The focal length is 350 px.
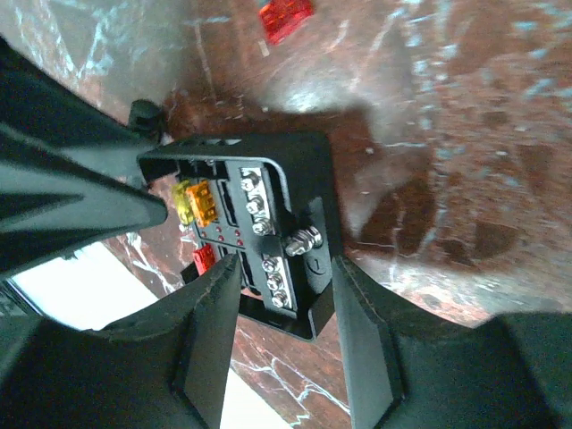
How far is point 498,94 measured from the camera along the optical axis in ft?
0.323

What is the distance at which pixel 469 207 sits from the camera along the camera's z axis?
118 mm

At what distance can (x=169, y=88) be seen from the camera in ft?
0.580

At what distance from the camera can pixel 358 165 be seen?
5.32 inches

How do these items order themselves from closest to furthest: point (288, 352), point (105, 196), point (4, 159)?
point (4, 159) < point (105, 196) < point (288, 352)

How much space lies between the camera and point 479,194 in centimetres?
11.4

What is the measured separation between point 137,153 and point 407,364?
0.521ft

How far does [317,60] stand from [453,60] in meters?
0.046

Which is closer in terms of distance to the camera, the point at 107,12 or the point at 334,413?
the point at 107,12

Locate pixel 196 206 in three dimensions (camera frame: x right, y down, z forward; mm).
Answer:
(-39, -5, 147)

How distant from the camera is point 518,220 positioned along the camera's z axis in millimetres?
111

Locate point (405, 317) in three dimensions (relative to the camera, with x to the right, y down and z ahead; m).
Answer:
(0.027, 0.023, 0.080)

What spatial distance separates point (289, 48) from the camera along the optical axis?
12.9 centimetres

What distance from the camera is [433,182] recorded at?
0.398ft

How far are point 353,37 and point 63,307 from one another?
626 millimetres

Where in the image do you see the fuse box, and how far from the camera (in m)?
(260, 223), 0.134 m

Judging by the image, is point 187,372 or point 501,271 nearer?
point 187,372

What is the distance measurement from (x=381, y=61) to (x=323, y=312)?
4.11 inches
